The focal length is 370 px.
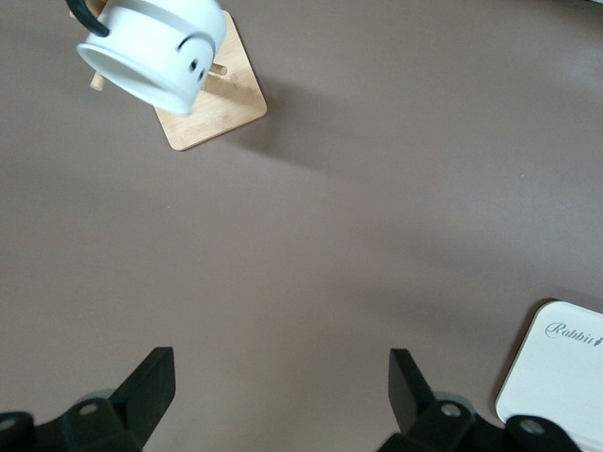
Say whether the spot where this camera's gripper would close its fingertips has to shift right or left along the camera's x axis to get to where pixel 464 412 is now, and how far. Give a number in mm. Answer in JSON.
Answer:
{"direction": "right", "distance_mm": 55}

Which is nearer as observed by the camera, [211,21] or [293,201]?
[211,21]

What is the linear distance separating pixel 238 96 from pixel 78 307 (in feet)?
1.456

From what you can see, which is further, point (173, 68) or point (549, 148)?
point (549, 148)

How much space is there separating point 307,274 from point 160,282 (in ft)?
0.799

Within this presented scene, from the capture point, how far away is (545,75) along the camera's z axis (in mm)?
519

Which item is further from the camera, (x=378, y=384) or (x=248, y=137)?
(x=378, y=384)

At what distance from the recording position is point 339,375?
60.4 cm

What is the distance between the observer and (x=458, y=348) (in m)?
0.585

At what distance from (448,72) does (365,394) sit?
521mm

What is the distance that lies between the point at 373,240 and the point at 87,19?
444 mm

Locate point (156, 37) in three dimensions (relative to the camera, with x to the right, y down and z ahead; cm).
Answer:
(-10.3, -13.5, 25.4)

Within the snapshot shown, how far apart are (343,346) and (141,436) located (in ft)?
1.656

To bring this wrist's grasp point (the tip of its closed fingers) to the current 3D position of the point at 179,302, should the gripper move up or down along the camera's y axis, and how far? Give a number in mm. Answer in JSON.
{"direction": "down", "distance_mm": 58}

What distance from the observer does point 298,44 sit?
1.750 ft

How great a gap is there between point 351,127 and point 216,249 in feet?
0.932

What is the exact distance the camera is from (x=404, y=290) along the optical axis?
0.577 metres

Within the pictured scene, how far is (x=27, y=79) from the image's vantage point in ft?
1.859

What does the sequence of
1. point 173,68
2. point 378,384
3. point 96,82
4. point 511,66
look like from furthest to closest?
point 378,384 → point 511,66 → point 96,82 → point 173,68

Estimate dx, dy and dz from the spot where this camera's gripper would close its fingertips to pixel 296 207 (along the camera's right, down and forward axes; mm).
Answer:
(-2, -97, 405)

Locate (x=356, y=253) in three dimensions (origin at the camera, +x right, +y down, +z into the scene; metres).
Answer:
(0.082, 0.037, 0.573)

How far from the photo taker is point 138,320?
61.3cm

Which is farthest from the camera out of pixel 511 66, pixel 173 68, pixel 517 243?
pixel 517 243

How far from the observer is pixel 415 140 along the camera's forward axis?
0.543 meters

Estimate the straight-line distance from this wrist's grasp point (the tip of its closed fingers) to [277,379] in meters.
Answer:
0.488

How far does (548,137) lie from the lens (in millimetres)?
531

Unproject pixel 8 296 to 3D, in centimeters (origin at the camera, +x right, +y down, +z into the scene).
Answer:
(-50.8, 11.3, 62.1)
